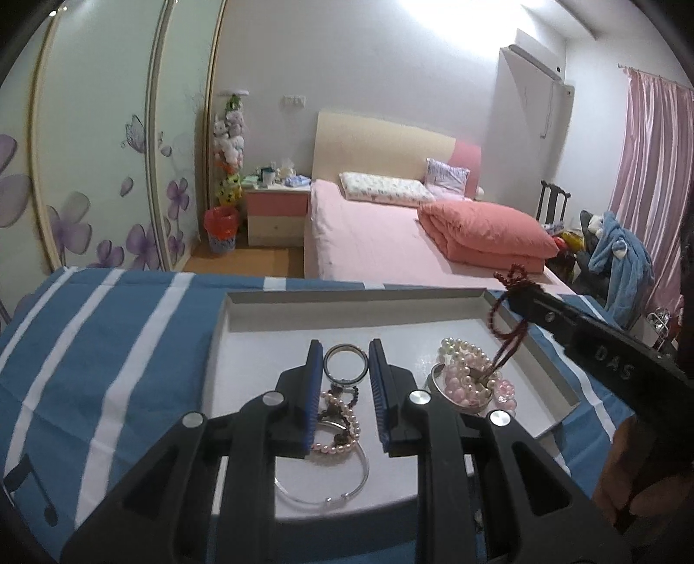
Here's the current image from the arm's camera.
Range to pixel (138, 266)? 41in
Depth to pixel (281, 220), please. 73in
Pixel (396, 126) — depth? 72in
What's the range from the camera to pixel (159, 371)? 7in
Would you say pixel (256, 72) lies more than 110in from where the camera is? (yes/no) no
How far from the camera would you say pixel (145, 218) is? 42in
